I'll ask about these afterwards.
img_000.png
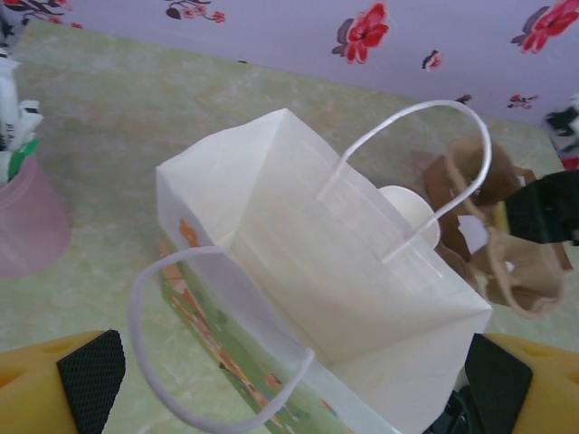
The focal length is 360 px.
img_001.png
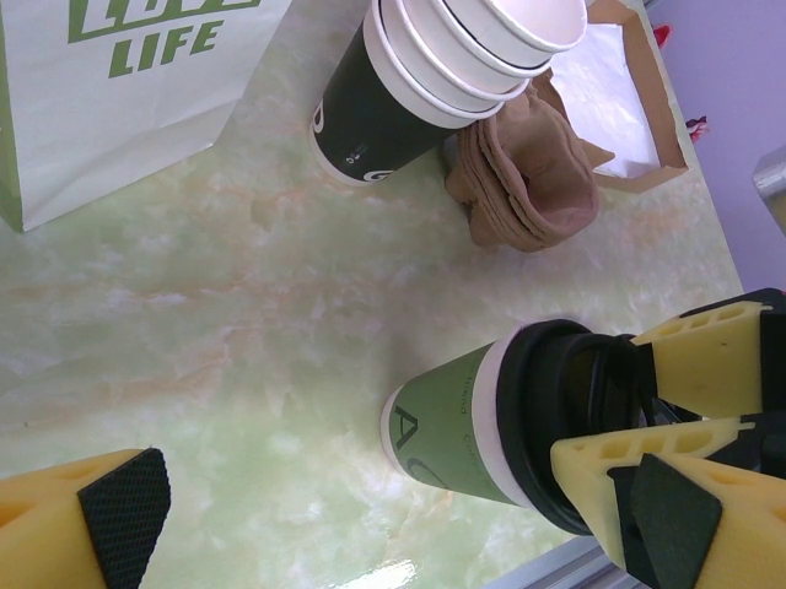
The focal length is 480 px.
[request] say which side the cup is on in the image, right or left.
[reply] right
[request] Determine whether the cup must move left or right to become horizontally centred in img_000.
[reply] right
